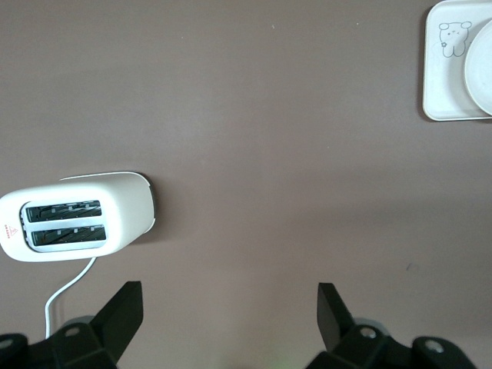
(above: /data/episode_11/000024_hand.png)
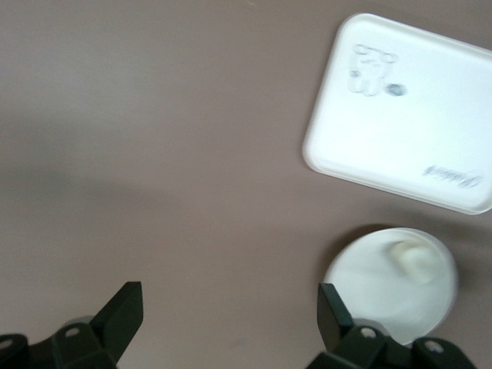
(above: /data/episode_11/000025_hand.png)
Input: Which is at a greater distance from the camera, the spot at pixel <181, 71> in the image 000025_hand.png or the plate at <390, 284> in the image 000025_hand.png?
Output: the plate at <390, 284> in the image 000025_hand.png
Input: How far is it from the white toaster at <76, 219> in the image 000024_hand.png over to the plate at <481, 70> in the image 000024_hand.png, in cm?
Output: 80.0 cm
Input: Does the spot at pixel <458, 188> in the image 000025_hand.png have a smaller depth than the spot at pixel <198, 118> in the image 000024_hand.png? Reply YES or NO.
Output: YES
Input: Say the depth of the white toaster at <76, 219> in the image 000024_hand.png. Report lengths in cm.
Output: 49.6 cm
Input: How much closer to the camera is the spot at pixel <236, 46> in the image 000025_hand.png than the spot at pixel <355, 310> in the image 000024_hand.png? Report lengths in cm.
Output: 25.3 cm
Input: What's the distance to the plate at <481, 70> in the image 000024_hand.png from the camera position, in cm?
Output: 57.8 cm
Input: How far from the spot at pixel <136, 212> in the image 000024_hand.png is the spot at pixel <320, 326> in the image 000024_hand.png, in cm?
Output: 46.0 cm
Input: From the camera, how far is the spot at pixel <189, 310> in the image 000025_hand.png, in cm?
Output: 47.3 cm
